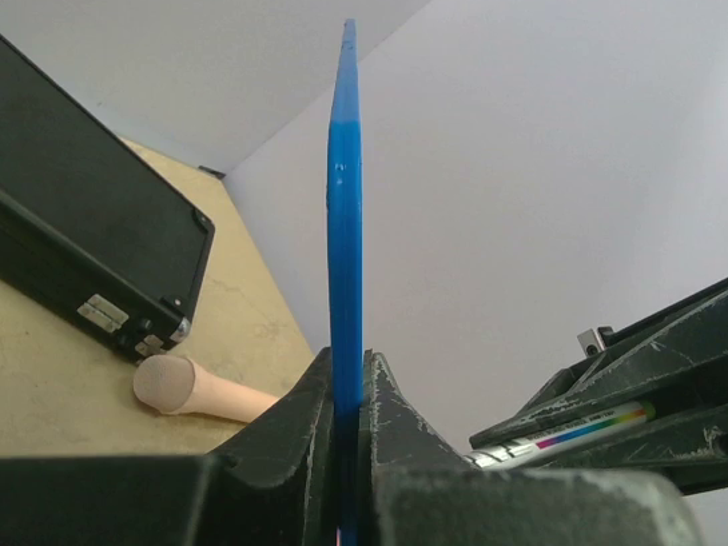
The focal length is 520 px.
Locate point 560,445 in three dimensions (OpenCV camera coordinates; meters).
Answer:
(0.069, 0.060, 0.178)

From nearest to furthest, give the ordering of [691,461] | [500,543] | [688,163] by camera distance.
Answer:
[500,543]
[691,461]
[688,163]

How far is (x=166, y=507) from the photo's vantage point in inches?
1.49

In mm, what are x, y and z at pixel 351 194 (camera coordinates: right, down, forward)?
(-2, -13, 89)

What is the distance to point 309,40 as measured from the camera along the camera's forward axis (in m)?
0.760

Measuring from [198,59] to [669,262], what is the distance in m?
0.657

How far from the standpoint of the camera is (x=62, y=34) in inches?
22.39

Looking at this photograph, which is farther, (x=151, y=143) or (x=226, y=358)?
(x=151, y=143)

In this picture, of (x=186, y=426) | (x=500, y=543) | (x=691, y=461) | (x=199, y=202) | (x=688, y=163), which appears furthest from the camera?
(x=199, y=202)

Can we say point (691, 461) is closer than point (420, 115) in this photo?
Yes

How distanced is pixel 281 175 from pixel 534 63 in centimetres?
43.1

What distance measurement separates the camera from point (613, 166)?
0.679 metres

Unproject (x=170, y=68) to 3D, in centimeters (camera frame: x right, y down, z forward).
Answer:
(-24.7, -26.1, 67.5)

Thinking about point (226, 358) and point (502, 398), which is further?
point (502, 398)

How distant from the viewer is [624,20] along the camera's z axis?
69.9cm

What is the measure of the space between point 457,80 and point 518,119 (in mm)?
116

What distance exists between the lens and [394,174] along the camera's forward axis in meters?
0.800

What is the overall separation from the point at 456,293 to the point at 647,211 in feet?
0.885

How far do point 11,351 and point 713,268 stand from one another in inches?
28.40

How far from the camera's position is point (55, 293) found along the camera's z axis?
406 mm

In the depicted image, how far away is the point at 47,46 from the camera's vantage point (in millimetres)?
572

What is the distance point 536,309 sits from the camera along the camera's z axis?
69.2cm

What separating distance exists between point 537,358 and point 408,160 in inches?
13.65
